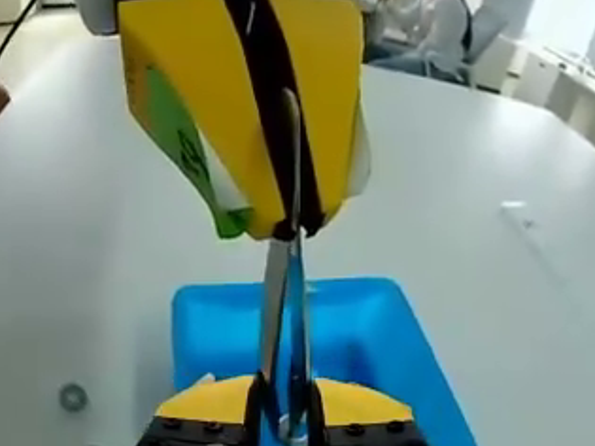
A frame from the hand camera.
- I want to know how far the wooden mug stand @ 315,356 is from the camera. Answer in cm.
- Not found
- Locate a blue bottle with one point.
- Not in the image
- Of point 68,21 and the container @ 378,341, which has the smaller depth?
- The container @ 378,341
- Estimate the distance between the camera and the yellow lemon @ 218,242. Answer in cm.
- No yellow lemon in view
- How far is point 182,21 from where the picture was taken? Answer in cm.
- 7.8 cm
